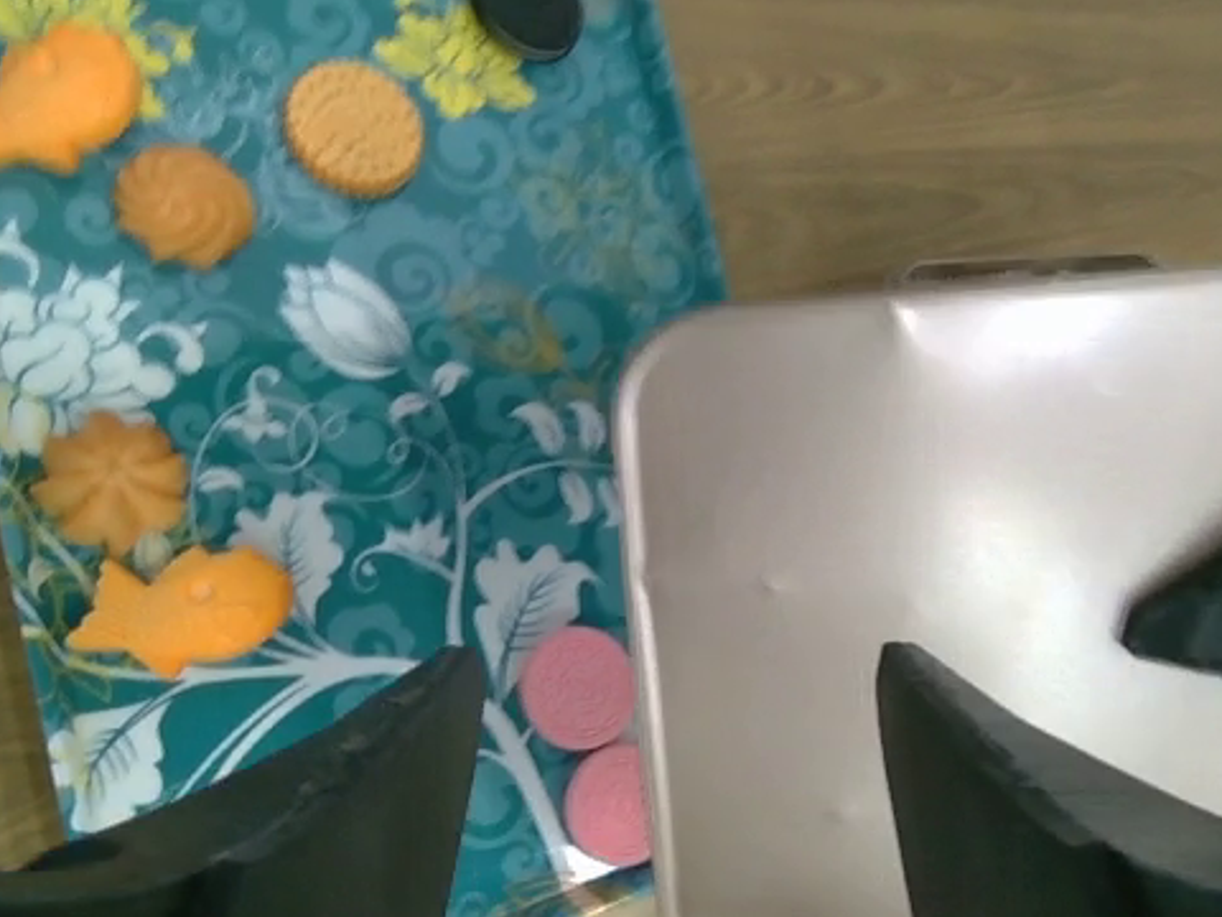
the orange cookie at pixel (355, 126) grip opening: 4.6 centimeters
the orange cookie at pixel (355, 126) depth from viewpoint: 34.9 centimeters
the lid at pixel (961, 475) camera depth: 21.0 centimeters
